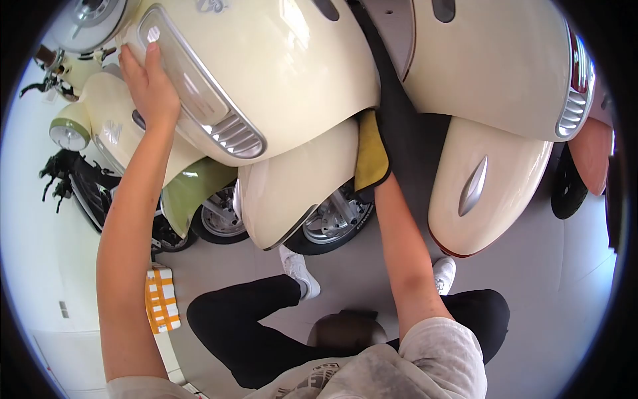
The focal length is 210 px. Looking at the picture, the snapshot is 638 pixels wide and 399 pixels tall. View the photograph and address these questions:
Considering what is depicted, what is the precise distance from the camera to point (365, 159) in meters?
0.393

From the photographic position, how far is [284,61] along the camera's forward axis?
27.2cm

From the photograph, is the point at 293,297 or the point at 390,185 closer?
the point at 390,185

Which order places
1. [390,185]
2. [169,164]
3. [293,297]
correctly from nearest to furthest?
[390,185]
[169,164]
[293,297]

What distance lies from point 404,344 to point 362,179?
1.041ft

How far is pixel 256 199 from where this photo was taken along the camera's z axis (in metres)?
0.434

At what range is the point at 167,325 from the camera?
1.223 metres

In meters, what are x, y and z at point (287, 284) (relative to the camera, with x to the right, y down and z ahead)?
(-0.086, 0.312, 0.731)

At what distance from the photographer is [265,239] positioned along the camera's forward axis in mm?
490

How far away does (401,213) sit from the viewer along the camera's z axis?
0.361 m

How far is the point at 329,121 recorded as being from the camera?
0.293 metres

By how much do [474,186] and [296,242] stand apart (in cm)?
46.0

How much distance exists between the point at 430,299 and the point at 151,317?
1.959 meters

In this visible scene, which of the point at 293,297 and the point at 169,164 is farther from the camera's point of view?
the point at 293,297

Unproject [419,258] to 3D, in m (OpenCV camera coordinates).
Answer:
(0.194, 0.100, 0.317)

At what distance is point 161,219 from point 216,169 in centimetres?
64.3

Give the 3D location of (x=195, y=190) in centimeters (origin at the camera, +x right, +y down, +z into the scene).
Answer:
(-40.9, -3.9, 64.4)

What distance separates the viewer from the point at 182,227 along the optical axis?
708 mm

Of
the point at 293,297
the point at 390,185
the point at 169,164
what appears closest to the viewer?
the point at 390,185

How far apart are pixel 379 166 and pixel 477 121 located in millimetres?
218

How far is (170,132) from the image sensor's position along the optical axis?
0.211m

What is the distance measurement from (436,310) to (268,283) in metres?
0.603
